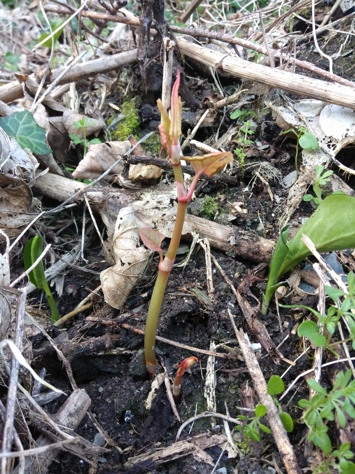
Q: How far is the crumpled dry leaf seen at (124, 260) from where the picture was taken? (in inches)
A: about 10.3 inches
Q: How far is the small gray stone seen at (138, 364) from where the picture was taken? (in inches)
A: about 9.3 inches
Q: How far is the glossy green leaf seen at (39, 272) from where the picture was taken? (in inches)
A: about 10.4 inches
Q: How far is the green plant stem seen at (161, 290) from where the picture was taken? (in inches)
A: about 8.1 inches
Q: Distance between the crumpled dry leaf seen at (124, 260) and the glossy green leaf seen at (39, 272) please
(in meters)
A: about 0.051 meters
